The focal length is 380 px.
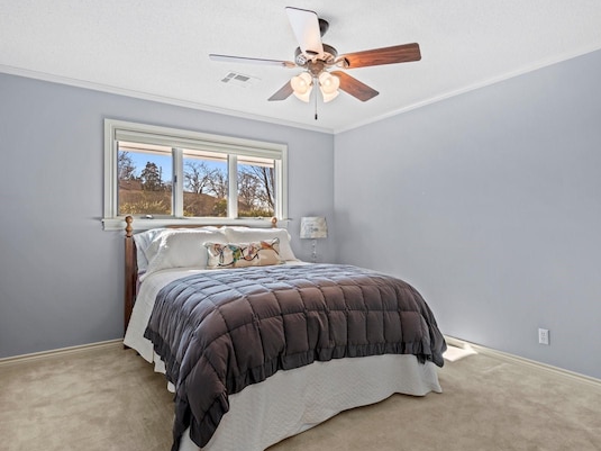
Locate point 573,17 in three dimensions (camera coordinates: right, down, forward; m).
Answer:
(1.69, -1.28, 2.23)

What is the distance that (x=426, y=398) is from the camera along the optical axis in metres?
2.39

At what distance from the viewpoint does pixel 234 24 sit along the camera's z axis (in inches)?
95.5

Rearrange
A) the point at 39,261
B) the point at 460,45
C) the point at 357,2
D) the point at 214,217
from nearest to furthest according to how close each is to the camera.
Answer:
1. the point at 357,2
2. the point at 460,45
3. the point at 39,261
4. the point at 214,217

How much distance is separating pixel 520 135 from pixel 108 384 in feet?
12.0

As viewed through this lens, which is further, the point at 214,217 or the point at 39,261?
the point at 214,217

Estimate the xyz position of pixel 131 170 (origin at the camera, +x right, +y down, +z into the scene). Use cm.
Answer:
(-165, -54, 384)

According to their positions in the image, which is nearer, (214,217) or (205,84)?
(205,84)

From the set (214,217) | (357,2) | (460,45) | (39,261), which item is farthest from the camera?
(214,217)

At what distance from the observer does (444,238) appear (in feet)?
11.9

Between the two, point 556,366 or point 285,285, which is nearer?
point 285,285

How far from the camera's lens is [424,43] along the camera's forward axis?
2630 mm

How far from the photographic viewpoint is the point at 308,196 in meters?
4.90

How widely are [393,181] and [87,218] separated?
120 inches

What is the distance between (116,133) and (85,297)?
4.99ft

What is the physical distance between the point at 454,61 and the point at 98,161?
126 inches

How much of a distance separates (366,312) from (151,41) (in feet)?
7.69

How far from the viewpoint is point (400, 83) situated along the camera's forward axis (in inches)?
133

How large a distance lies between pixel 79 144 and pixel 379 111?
118 inches

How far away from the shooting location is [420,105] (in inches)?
152

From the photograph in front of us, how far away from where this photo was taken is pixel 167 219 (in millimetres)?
3940

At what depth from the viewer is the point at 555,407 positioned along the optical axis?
2247 mm

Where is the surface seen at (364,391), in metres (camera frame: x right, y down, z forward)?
(0.39, 1.01, 2.30)
